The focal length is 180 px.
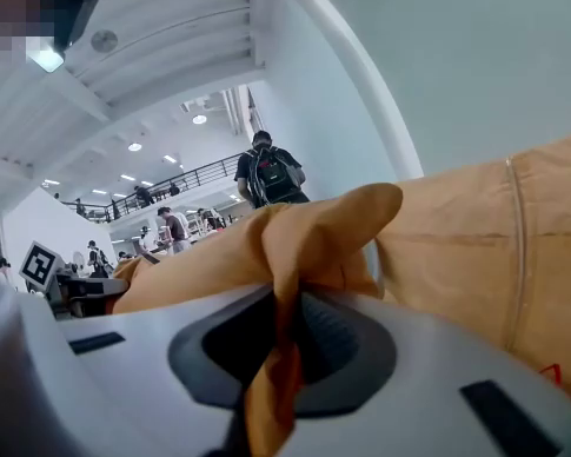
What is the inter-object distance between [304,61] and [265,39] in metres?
0.855

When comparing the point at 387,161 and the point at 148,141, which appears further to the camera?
the point at 148,141

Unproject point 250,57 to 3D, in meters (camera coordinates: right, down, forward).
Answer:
(-0.420, -1.959, 1.452)

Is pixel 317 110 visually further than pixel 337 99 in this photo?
Yes

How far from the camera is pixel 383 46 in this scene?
0.482 meters

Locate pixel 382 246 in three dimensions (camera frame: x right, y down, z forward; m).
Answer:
(0.508, 0.109, 0.884)

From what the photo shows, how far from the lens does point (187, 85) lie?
1.393 metres

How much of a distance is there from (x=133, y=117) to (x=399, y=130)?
251.1cm

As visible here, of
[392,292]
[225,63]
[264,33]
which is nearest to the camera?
[392,292]

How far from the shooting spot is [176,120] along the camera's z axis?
3.850m

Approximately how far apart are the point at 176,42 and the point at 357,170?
2002mm

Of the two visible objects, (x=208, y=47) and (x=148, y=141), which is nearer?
(x=208, y=47)

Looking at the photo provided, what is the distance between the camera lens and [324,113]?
37.37 inches

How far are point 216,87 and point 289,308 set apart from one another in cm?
231.8

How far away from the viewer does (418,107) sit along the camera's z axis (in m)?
0.529

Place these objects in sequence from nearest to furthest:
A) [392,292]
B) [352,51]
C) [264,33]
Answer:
[352,51], [392,292], [264,33]

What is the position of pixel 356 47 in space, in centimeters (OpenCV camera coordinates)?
(37.2, -90.0, 58.2)

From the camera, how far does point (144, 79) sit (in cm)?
117.6

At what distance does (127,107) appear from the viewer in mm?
1294

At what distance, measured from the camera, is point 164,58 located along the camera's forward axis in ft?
3.441

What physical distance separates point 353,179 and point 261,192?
0.669 m

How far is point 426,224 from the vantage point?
1.842 feet

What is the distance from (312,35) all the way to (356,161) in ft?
2.570
